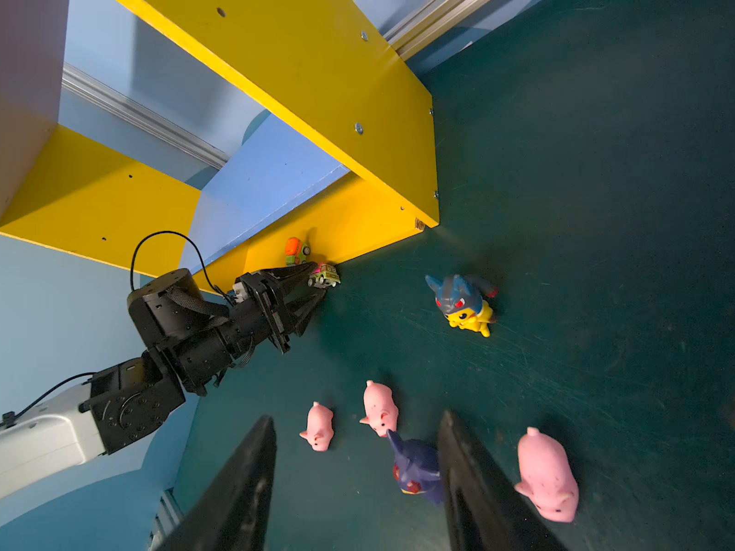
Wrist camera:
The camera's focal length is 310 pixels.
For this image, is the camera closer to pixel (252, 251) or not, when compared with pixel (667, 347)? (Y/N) N
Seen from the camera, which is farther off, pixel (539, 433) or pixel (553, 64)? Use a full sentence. Of pixel (539, 433) and pixel (553, 64), the one sitting further away is pixel (553, 64).
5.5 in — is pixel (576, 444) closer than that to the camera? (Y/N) N
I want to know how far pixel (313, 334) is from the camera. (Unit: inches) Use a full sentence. The camera's distance to pixel (313, 334) comes out to 18.2 in.
